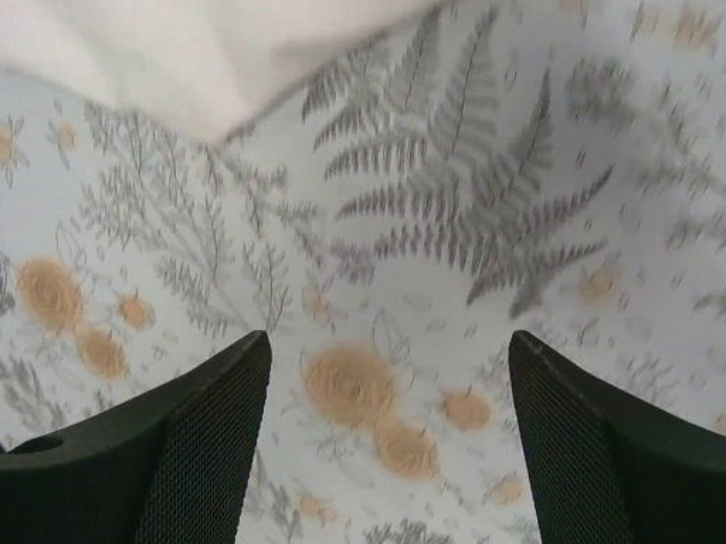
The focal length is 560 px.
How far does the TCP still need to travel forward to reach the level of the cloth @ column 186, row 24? Something like 135 mm.
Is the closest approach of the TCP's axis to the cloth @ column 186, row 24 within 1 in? No.
